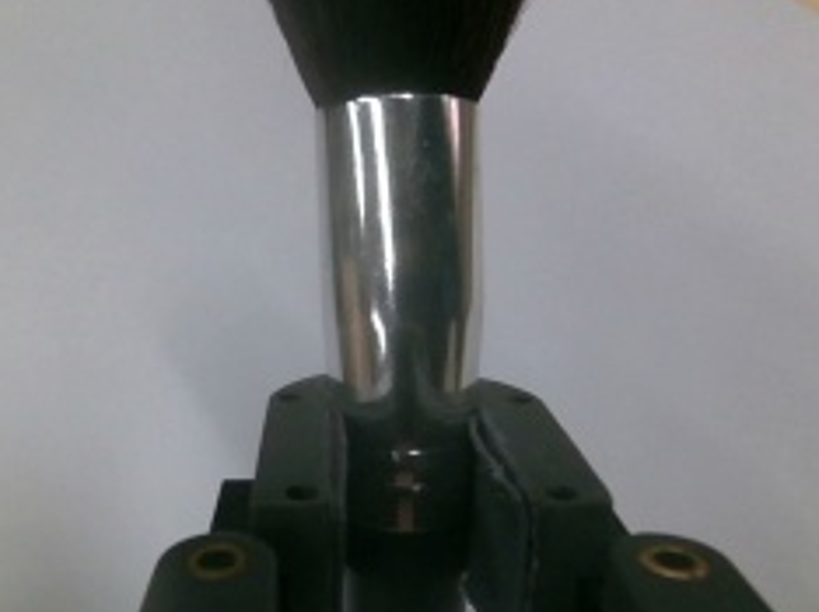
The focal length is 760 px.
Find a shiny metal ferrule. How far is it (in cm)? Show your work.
Position in the image: (397, 138)
Edges: (396, 95), (404, 406)
Size in pixels = √((404 - 396)² + (406 - 95)²) = 311 px
Physical size ≈ 3.0 cm
Distance from the camera = focal length × physical size / size in pixels = 760 × 3.0 / 311 = 7.3 cm
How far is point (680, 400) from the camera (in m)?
0.190
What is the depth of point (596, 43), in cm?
25.6
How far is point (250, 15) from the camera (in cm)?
28.3
